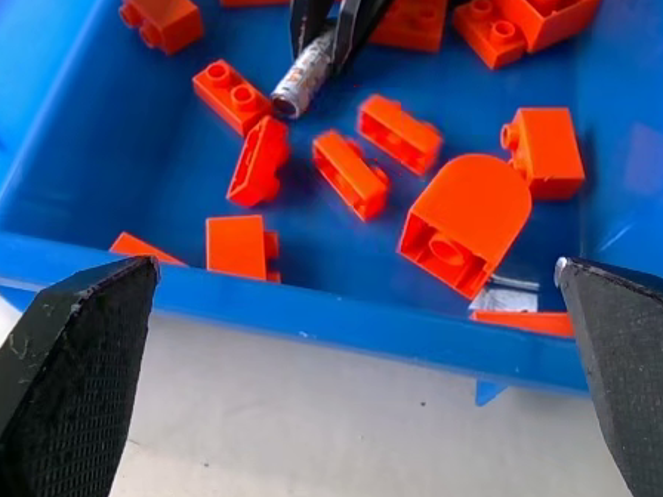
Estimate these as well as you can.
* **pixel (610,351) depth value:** 9 centimetres.
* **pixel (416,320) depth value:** 13 centimetres.
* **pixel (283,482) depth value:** 17 centimetres.
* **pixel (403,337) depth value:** 13 centimetres.
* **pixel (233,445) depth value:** 17 centimetres.
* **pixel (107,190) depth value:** 20 centimetres.
